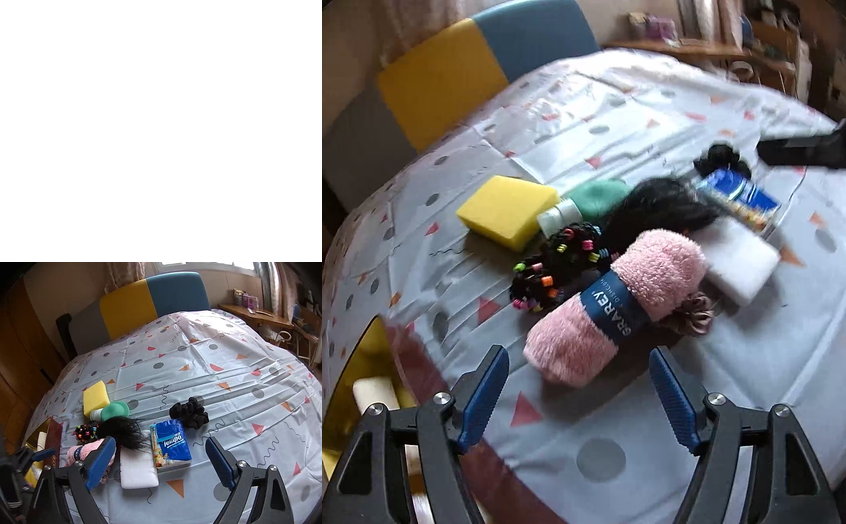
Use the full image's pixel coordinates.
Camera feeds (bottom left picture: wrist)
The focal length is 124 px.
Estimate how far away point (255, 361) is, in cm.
24.7
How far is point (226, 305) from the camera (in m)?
0.68
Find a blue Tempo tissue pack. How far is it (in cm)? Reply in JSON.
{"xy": [171, 443], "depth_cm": 17.2}
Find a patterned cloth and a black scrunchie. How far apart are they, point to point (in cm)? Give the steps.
Patterned cloth: at (221, 367), depth ≈ 27.3 cm
Black scrunchie: at (188, 412), depth ≈ 19.2 cm
Difference in the image plane ≈ 14.9 cm
Depth difference = 27.3 − 19.2 = 8.1 cm
Straight-line distance = √(difference in the image plane² + depth difference²) = √(14.9² + 8.1²) = 17.0 cm
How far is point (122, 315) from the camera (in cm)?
67.0
